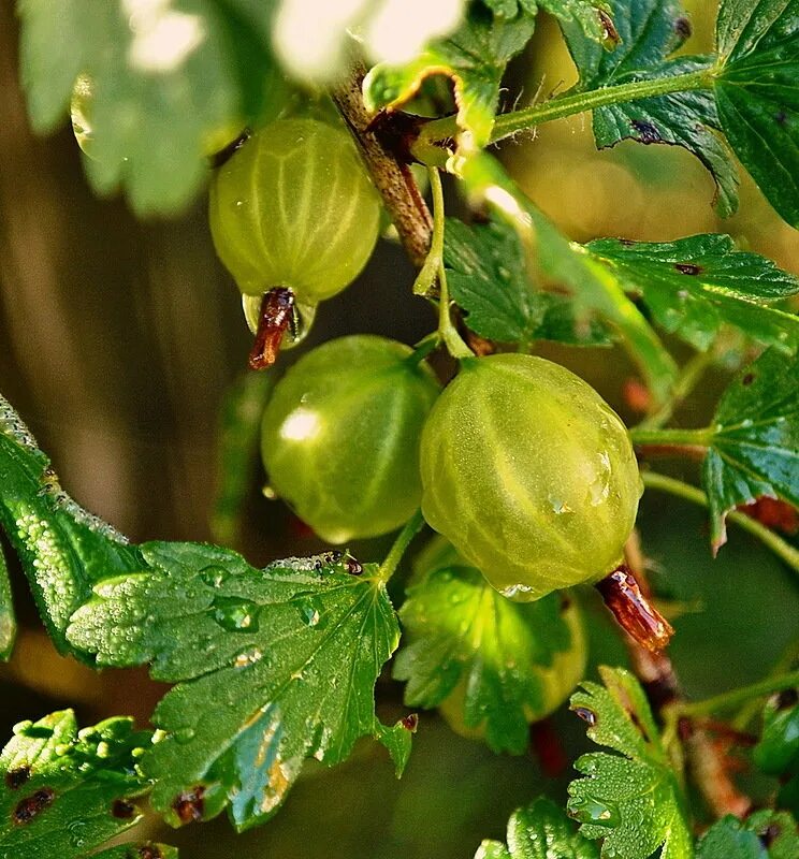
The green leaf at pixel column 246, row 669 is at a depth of 11.2 cm.
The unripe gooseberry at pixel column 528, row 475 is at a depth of 11.2 cm.
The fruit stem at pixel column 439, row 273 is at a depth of 12.2 cm.
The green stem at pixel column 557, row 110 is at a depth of 11.6 cm.
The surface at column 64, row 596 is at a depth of 11.4 cm.
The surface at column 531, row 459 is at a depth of 11.2 cm.
